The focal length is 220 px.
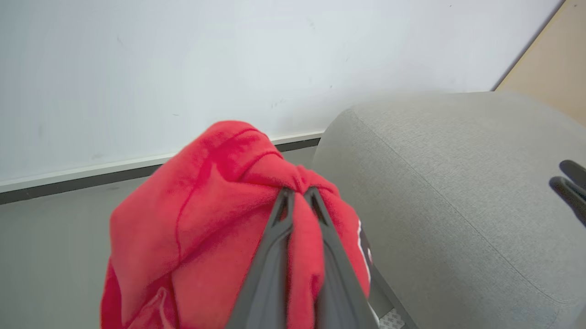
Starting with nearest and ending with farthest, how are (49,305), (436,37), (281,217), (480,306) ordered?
(281,217), (480,306), (49,305), (436,37)

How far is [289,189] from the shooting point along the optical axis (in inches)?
3.98

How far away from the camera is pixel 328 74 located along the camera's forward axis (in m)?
0.718

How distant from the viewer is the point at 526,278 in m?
0.306

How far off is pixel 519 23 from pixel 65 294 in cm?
189.8

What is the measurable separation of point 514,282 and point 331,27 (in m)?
0.674

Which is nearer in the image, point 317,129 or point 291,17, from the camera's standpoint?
point 291,17

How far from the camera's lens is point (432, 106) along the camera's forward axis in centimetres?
55.0

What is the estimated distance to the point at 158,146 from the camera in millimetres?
624

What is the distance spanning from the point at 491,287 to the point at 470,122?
0.365 metres

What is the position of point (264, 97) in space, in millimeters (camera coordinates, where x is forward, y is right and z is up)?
(669, -86, 230)

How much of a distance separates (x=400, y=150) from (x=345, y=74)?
0.418 meters

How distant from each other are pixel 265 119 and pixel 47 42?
0.507 meters

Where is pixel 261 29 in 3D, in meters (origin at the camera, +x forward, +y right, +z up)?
(0.532, -0.076, 0.347)

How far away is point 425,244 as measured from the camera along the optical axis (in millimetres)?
391

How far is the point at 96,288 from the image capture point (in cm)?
45.4

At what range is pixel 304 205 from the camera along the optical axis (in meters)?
0.090

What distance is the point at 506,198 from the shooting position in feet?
1.204

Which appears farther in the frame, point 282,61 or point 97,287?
point 282,61

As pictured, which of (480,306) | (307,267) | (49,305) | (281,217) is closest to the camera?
(307,267)

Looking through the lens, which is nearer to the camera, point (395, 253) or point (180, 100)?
point (395, 253)

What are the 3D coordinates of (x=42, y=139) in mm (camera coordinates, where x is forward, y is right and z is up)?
(475, -565, 77)

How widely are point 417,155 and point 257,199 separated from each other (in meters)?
0.422
